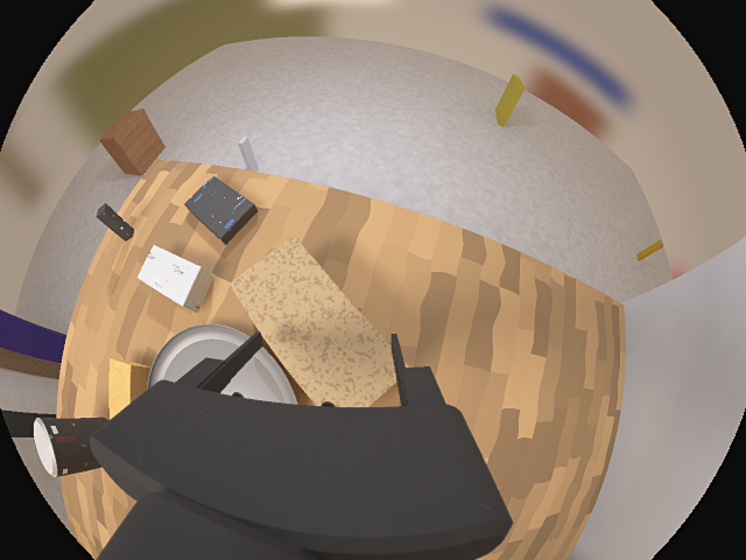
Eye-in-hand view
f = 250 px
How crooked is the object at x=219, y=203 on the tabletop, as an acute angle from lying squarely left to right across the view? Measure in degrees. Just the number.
34
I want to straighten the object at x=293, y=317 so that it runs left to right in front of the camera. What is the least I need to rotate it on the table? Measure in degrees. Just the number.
48
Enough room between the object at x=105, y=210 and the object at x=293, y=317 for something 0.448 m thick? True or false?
false
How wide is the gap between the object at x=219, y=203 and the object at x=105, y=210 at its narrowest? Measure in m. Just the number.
0.114
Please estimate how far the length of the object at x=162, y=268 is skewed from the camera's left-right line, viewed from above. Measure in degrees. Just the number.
17
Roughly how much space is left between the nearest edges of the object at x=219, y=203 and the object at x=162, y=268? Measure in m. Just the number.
0.040
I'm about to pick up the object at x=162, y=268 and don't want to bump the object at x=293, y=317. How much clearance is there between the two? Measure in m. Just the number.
0.059
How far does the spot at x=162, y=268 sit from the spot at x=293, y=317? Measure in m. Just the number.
0.179
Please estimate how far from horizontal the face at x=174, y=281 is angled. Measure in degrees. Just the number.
0
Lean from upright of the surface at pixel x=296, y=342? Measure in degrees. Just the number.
90
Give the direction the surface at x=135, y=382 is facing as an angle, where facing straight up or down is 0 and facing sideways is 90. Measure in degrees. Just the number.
88
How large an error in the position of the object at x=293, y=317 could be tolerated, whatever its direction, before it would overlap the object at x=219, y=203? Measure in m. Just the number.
0.081
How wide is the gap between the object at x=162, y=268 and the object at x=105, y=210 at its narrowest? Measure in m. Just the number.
0.101
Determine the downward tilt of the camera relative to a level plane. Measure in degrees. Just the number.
69
